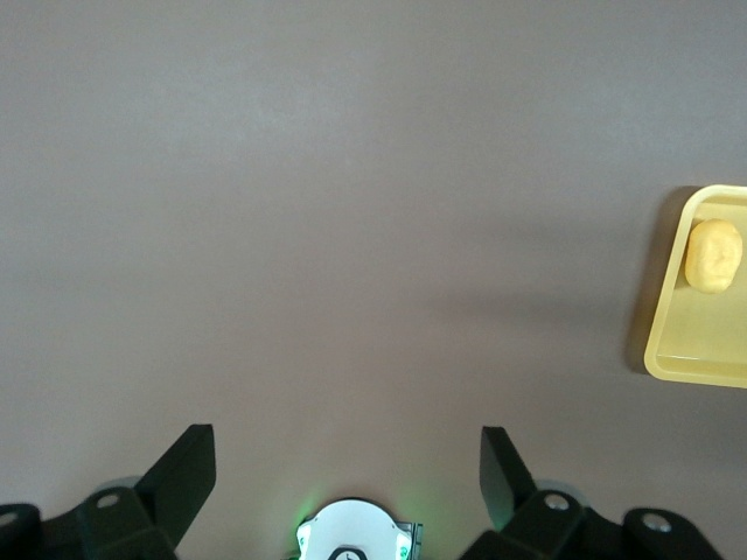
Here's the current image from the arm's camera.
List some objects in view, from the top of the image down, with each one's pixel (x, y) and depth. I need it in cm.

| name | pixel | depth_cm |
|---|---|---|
| yellow potato | [714, 251] | 56.0 |
| yellow plastic tray | [696, 336] | 60.3 |
| white robot device | [344, 529] | 69.8 |

